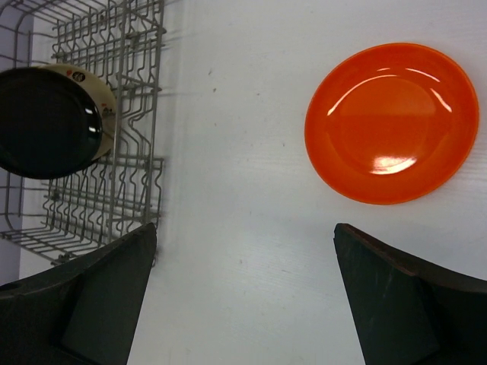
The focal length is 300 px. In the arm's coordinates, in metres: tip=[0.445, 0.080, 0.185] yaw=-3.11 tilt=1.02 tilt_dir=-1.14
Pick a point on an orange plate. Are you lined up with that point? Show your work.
Orange plate: pixel (391, 128)
Going straight down, the gripper lands at: (343, 215)
Offset right in the picture ≈ 0.049 m
Offset up in the picture ≈ 0.083 m
Picture right, in the arm's axes = (cos(yaw), sin(yaw)) = (cos(-3.11), sin(-3.11)) = (-1.000, -0.032)
Picture up, in the arm's axes = (-sin(yaw), cos(yaw)) = (0.032, -1.000)
Move = offset right × picture right + offset up × picture up = 0.049 × (-1.000, -0.032) + 0.083 × (0.032, -1.000) = (-0.046, -0.085) m
Target = tip + move = (0.445, 0.080) + (-0.046, -0.085) = (0.399, -0.005) m
Length of the move = √((-0.046)² + (-0.085)²) = 0.097 m
Lined up (within 0.02 m)? 0.097 ≥ 0.02, so no
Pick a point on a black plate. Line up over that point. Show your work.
Black plate: pixel (51, 132)
Going straight down, the gripper lands at: (343, 215)
Offset right in the picture ≈ -0.373 m
Offset up in the picture ≈ 0.116 m
Picture right, in the arm's axes = (cos(yaw), sin(yaw)) = (cos(-3.11), sin(-3.11)) = (-1.000, -0.032)
Picture up, in the arm's axes = (-sin(yaw), cos(yaw)) = (0.032, -1.000)
Move = offset right × picture right + offset up × picture up = -0.373 × (-1.000, -0.032) + 0.116 × (0.032, -1.000) = (0.377, -0.104) m
Target = tip + move = (0.445, 0.080) + (0.377, -0.104) = (0.822, -0.024) m
Length of the move = √(0.377² + (-0.104)²) = 0.391 m
Lined up already (within 0.02 m)? 0.391 ≥ 0.02, so no
